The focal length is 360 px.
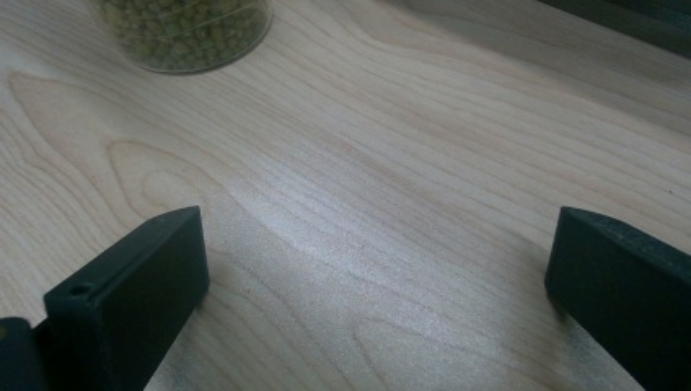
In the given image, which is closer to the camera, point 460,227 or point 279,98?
point 460,227

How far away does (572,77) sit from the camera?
0.380 ft

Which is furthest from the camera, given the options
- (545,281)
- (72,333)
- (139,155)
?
(139,155)

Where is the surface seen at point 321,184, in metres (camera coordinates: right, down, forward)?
(-0.006, -0.003, 0.098)

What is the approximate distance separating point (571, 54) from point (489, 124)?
46mm

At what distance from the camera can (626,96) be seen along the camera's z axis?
112mm

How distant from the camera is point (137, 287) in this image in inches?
2.10

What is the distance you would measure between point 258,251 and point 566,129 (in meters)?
0.096

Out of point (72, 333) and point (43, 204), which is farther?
point (43, 204)

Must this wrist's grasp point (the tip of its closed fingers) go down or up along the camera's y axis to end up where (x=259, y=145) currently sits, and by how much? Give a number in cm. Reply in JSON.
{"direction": "up", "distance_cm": 2.1}

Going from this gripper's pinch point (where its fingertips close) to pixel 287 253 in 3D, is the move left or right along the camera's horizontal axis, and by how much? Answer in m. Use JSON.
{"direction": "left", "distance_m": 0.023}

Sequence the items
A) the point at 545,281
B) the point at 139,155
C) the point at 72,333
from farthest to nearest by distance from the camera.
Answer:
1. the point at 139,155
2. the point at 545,281
3. the point at 72,333

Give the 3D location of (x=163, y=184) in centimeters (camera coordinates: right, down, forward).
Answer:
(-5.1, -0.3, 9.9)

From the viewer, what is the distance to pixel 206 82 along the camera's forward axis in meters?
0.117

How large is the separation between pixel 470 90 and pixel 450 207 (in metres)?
0.044

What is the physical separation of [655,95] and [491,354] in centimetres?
10.1

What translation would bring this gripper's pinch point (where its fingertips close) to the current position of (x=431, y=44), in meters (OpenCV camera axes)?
(0.021, -0.059, 0.012)

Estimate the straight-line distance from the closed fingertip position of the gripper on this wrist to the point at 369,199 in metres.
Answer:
0.018

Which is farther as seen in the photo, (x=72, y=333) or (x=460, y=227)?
(x=460, y=227)

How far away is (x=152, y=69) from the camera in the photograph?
0.387 feet

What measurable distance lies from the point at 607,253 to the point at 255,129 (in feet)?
0.301

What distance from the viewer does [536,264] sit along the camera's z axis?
8.7 cm

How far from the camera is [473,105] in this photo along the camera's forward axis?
0.364 ft

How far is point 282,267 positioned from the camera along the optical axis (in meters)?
0.087

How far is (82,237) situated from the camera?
92 mm

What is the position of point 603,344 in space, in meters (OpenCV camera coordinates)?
(0.047, 0.027, 0.064)

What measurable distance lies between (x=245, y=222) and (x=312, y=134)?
0.108 feet
